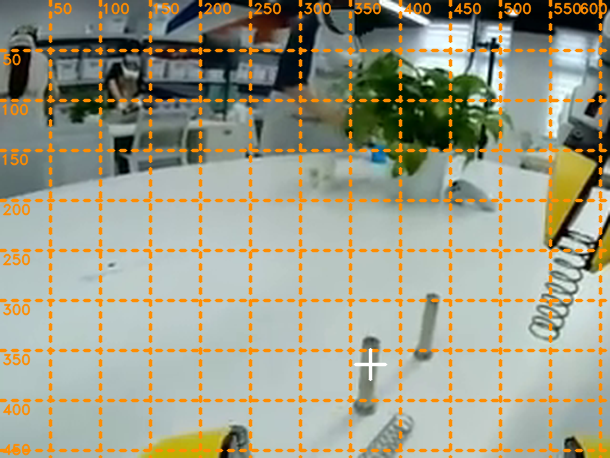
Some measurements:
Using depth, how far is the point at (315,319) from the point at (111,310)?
215 millimeters
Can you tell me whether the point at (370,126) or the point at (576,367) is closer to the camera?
the point at (576,367)
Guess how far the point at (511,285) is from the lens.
463 millimeters
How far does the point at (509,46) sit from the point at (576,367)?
5473 millimeters
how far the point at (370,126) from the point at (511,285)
522 millimeters
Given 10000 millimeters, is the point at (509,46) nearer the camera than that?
yes
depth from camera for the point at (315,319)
382 millimeters
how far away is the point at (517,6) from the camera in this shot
3999 millimeters
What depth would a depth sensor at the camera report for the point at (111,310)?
381 millimeters
